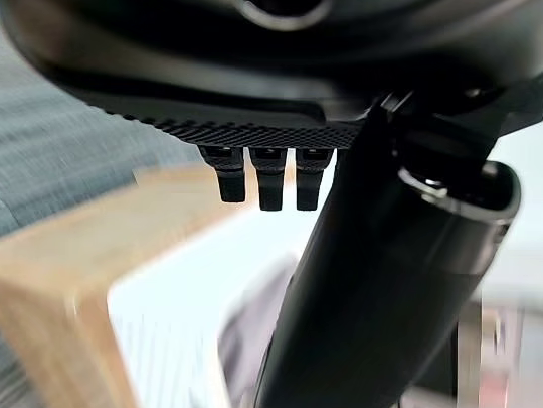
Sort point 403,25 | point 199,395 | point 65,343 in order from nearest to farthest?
point 403,25
point 199,395
point 65,343

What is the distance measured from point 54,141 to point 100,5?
2.156 feet

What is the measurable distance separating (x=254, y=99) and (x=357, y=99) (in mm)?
20

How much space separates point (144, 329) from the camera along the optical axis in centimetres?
25.5

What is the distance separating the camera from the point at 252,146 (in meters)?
0.123

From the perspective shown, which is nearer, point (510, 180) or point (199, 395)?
point (510, 180)

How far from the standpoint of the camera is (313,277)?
6.3 cm

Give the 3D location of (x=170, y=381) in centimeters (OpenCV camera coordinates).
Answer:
(-8.3, 14.7, 26.2)

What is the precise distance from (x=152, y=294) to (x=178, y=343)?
0.053m

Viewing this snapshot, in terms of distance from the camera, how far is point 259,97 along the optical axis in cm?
6.0

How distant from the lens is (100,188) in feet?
2.154

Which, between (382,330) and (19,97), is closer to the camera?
(382,330)

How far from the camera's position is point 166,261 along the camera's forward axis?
0.314 meters

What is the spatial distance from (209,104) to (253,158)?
102 millimetres

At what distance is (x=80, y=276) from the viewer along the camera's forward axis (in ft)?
1.057

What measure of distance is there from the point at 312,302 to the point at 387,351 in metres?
0.018

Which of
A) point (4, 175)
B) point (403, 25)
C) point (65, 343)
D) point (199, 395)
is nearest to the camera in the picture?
point (403, 25)

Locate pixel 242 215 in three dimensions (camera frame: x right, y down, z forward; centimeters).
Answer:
(-3.5, 1.4, 38.5)

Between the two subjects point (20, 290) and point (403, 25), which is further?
point (20, 290)

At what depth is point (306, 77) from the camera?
0.056 m

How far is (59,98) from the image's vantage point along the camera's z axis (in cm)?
60.1

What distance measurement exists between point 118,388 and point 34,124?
48.2cm

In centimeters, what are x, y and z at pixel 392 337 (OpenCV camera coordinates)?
(2.4, 2.7, 5.9)
